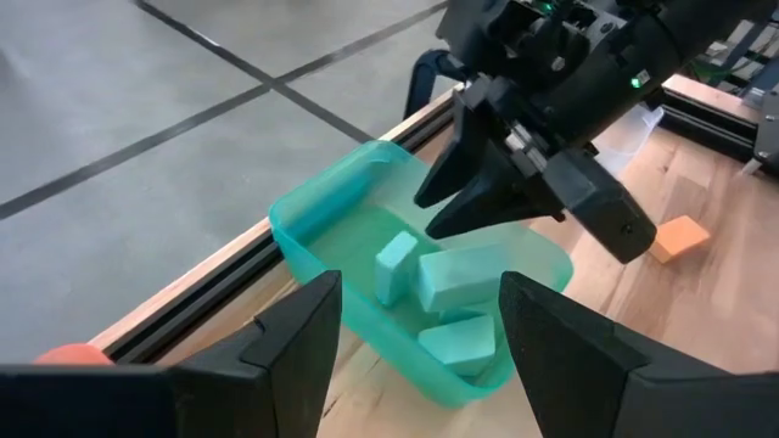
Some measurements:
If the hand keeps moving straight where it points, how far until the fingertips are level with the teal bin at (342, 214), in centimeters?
23.0 cm.
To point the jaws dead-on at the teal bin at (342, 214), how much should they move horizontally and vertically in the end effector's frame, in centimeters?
5.4 cm left, then 5.6 cm down.
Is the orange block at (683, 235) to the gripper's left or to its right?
Right.
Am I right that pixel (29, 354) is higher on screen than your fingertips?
No.
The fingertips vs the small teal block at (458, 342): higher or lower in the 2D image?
Higher.
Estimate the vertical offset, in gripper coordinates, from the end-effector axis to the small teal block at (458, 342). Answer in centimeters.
10.9 cm down.
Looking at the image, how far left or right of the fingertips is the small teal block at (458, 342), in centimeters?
3.3 cm right.
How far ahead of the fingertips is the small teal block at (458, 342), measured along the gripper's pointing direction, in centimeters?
12.3 cm.
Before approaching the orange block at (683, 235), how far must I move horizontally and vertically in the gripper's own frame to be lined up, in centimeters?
26.2 cm right, then 8.1 cm down.
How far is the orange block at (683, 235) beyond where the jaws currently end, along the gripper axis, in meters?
0.244 m.
